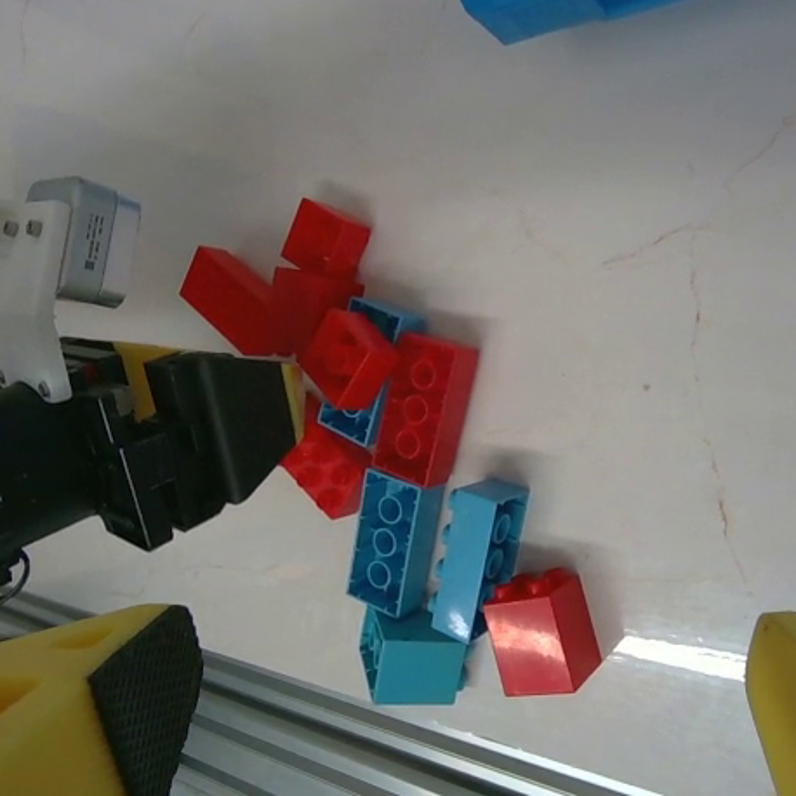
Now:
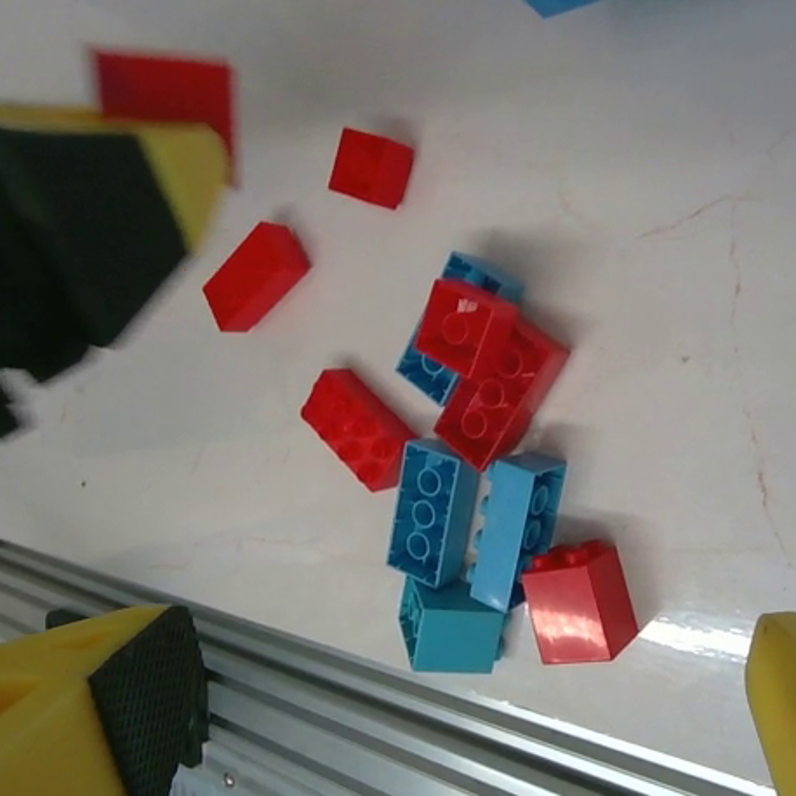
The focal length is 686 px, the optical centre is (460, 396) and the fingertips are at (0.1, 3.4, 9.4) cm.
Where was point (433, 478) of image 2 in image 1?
[394, 506]
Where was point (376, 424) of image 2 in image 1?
[335, 451]
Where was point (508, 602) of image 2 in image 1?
[470, 632]
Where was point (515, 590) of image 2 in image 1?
[477, 620]
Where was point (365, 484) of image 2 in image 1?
[325, 510]
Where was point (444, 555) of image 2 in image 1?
[405, 584]
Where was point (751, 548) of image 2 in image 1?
[713, 576]
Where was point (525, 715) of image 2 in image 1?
[490, 745]
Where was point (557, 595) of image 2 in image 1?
[519, 625]
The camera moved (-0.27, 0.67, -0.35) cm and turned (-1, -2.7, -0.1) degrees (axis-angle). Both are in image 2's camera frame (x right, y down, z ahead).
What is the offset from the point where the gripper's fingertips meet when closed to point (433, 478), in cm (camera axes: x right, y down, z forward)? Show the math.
In image 1: (394, 506)
Lens distortion: small
With the camera's turn undone = (394, 506) rotated by (1, 2.7, 0.1) degrees = (426, 493)
Shift in y = 493 - 478 = 15 px
Pixels from centre = 493 - 396 = 97 px
Depth = (focal length * move down - pixels from centre * move ahead) / shift = (686 * 0.67 - 97 * (-0.35)) / 15 = (459.62 - (-33.95)) / 15 = 493.57 / 15 = 32.9 cm
Right of the camera = (x - centre x) * depth / focal length = (433 - 460) * 32.9 / 686 = -1.3 cm
Down from the camera = (y - centre y) * depth / focal length = (478 - 396) * 32.9 / 686 = 3.9 cm
From the fingertips = (right, down, depth) - fingertips = (-1.3, 3.9, 32.9) - (0.1, 3.4, 9.4) = (-1.4, 0.5, 23.5) cm
Would the fingertips close on that exact spot? no
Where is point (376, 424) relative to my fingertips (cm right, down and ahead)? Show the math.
In image 1: (335, 451)
Lens distortion: small
With the camera's turn undone = (335, 451) rotated by (1, 2.7, 0.1) degrees = (368, 438)
Shift in y = 438 - 424 = 14 px
Pixels from centre = 438 - 396 = 42 px
Depth = (focal length * move down - pixels from centre * move ahead) / shift = (686 * 0.67 - 42 * (-0.35)) / 14 = (459.62 - (-14.7)) / 14 = 474.32 / 14 = 33.9 cm
Right of the camera = (x - centre x) * depth / focal length = (376 - 460) * 33.9 / 686 = -4.2 cm
Down from the camera = (y - centre y) * depth / focal length = (424 - 396) * 33.9 / 686 = 1.4 cm
From the fingertips = (right, down, depth) - fingertips = (-4.2, 1.4, 33.9) - (0.1, 3.4, 9.4) = (-4.3, -2.0, 24.5) cm
Would the fingertips close on that exact spot? no
